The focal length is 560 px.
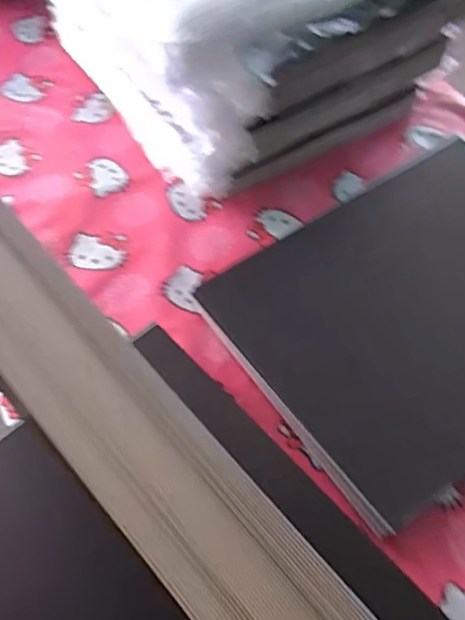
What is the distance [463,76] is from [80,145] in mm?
1085

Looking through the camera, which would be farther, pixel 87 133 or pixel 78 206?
pixel 87 133

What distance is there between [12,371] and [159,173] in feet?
2.163

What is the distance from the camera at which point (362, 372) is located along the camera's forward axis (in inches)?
33.59

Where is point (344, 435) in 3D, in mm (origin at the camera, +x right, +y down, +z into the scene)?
(162, 187, 837)

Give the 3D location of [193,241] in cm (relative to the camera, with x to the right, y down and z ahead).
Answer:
(-6.0, -10.0, 84.0)

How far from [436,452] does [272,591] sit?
0.684 m

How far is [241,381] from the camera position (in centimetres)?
73.1

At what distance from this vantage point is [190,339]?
751 mm

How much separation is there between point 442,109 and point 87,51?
0.607 metres

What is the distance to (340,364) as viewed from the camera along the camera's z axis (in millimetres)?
848

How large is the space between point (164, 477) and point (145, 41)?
71.2cm

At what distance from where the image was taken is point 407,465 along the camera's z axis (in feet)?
2.715

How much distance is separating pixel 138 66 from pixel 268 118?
22.4 centimetres

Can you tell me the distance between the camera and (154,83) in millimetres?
831

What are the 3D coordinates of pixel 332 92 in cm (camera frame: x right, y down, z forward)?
(13.7, -30.4, 82.5)

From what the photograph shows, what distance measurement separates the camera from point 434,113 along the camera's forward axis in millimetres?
1000

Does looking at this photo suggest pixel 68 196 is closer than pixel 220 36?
No

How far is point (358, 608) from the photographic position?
0.216 meters

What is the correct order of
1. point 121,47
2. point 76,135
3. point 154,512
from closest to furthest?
point 154,512, point 121,47, point 76,135

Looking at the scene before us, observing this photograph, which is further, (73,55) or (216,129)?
(73,55)

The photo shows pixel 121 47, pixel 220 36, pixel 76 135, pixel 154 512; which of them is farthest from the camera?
pixel 76 135

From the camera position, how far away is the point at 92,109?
3.197 feet
